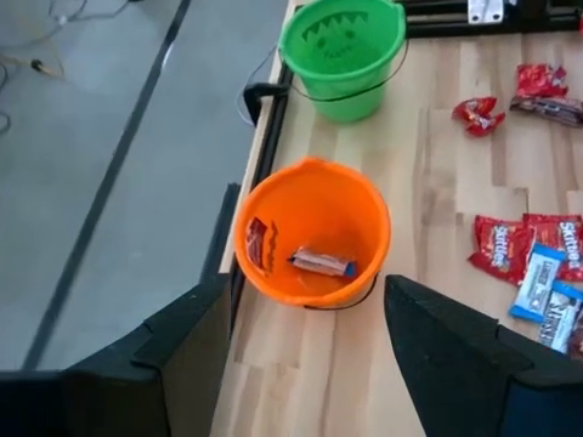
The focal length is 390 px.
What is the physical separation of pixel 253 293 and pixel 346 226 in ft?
0.525

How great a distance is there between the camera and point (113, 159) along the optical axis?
1.884m

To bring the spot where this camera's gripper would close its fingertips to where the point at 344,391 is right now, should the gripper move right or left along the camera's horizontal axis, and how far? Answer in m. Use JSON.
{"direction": "right", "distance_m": 0.058}

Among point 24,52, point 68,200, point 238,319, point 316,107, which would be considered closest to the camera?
point 238,319

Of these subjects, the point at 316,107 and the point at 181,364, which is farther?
the point at 316,107

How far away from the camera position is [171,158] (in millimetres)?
1808

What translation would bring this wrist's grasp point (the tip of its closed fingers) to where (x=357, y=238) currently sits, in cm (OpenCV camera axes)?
(8.0, 0.6, 40.7)

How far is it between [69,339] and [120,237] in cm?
45.6

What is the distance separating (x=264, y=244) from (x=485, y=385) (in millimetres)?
432

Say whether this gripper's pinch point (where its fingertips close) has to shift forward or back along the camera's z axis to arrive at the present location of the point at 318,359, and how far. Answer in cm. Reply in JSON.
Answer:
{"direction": "forward", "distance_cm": 38.6}

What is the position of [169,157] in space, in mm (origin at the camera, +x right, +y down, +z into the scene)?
(-571, -286, 1815)

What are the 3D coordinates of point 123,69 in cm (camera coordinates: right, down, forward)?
(-94.1, -83.2, 215.4)

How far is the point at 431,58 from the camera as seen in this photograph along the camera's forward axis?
657 millimetres

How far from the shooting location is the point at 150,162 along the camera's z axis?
1.826 meters

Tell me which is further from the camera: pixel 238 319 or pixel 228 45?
pixel 228 45

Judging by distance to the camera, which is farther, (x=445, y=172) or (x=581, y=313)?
(x=445, y=172)

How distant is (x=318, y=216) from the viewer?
52.7 centimetres

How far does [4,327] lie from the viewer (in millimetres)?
1619

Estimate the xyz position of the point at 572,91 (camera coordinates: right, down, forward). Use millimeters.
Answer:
(403, -182, 581)

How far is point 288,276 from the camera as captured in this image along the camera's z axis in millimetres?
523

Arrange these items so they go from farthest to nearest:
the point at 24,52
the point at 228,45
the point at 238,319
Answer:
the point at 24,52 > the point at 228,45 > the point at 238,319

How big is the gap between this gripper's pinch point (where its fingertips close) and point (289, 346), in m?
0.427

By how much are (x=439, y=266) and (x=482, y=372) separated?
1.564 feet

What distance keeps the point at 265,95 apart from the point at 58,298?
1451 millimetres

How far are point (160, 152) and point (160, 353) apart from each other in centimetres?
190.3

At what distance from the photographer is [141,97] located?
79.78 inches

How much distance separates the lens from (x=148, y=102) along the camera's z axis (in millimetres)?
2002
